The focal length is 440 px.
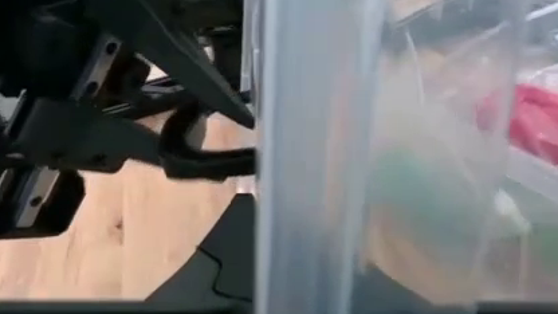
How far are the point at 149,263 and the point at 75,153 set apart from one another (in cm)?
24.2

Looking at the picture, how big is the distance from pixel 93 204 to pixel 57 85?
326 millimetres

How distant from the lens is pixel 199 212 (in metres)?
0.434

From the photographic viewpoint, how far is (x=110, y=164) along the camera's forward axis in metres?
0.180

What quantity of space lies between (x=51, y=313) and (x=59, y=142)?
0.501ft

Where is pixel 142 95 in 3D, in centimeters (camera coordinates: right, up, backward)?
(-19.2, 8.6, -59.3)

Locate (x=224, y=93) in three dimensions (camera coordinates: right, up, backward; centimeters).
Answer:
(-2.0, 2.3, -15.9)

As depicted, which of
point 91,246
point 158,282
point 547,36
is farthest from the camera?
point 91,246

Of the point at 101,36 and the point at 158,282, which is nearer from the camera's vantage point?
the point at 101,36

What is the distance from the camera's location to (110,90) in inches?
7.32

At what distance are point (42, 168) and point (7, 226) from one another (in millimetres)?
32

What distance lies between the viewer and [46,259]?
40.7cm

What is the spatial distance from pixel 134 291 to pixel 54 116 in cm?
24.4

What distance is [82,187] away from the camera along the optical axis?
0.704 feet

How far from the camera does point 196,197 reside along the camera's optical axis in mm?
452

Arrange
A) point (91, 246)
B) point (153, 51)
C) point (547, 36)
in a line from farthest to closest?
point (91, 246), point (547, 36), point (153, 51)

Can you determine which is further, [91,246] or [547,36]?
[91,246]

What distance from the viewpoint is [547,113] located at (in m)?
0.250

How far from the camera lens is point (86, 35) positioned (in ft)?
0.561

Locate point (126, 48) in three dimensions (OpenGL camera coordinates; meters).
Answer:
(-0.066, 0.047, -0.182)

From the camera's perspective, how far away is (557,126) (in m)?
0.241

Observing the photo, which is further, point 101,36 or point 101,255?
point 101,255

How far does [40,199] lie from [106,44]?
0.270 feet
